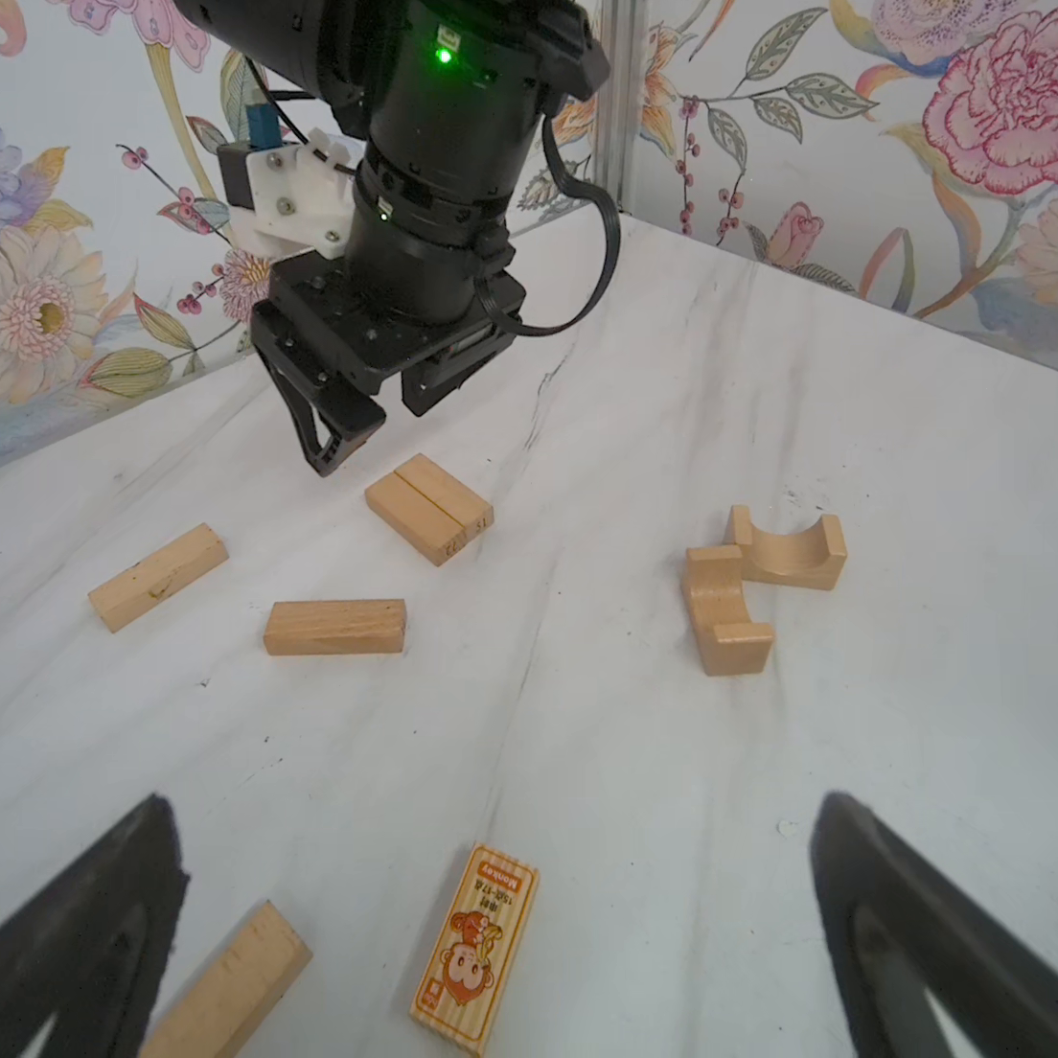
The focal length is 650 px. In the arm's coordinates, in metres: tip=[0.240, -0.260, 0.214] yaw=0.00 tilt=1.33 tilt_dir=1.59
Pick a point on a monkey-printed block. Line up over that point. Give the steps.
Monkey-printed block: pixel (465, 976)
Going straight down, the gripper lands: below the image
Gap right in the image ≈ -0.019 m
Gap up in the image ≈ 0.030 m
Image right, in the arm's axes = (cos(yaw), sin(yaw)) = (cos(0.00), sin(0.00)) = (1.000, 0.000)
Image up, in the arm's axes = (-sin(yaw), cos(yaw)) = (0.000, 1.000)
Move = gap right · image right + gap up · image up = -0.019 · (1.000, 0.000) + 0.030 · (0.000, 1.000) = (-0.019, 0.030) m
Target = tip + move = (0.240, -0.260) + (-0.019, 0.030) = (0.221, -0.230) m
Length of the move = √((-0.019)² + 0.030²) = 0.036 m
Lined up to begin with (within 0.02 m)? 0.036 ≥ 0.02, so no
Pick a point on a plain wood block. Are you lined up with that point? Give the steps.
Plain wood block: pixel (414, 517)
Going straight down, the gripper lands: below the image
Gap right in the image ≈ -0.059 m
Gap up in the image ≈ 0.258 m
Image right, in the arm's axes = (cos(yaw), sin(yaw)) = (cos(0.00), sin(0.00)) = (1.000, 0.000)
Image up, in the arm's axes = (-sin(yaw), cos(yaw)) = (0.000, 1.000)
Move = gap right · image right + gap up · image up = -0.059 · (1.000, 0.000) + 0.258 · (0.000, 1.000) = (-0.059, 0.258) m
Target = tip + move = (0.240, -0.260) + (-0.059, 0.258) = (0.181, -0.002) m
Length of the move = √((-0.059)² + 0.258²) = 0.265 m
Lined up (within 0.02 m)? 0.265 ≥ 0.02, so no
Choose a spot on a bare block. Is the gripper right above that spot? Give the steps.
Bare block: pixel (191, 557)
Going straight down, the gripper lands: below the image
Gap right in the image ≈ -0.196 m
Gap up in the image ≈ 0.234 m
Image right, in the arm's axes = (cos(yaw), sin(yaw)) = (cos(0.00), sin(0.00)) = (1.000, 0.000)
Image up, in the arm's axes = (-sin(yaw), cos(yaw)) = (0.000, 1.000)
Move = gap right · image right + gap up · image up = -0.196 · (1.000, 0.000) + 0.234 · (0.000, 1.000) = (-0.196, 0.234) m
Target = tip + move = (0.240, -0.260) + (-0.196, 0.234) = (0.044, -0.026) m
Length of the move = √((-0.196)² + 0.234²) = 0.305 m
Lined up (within 0.02 m)? 0.305 ≥ 0.02, so no
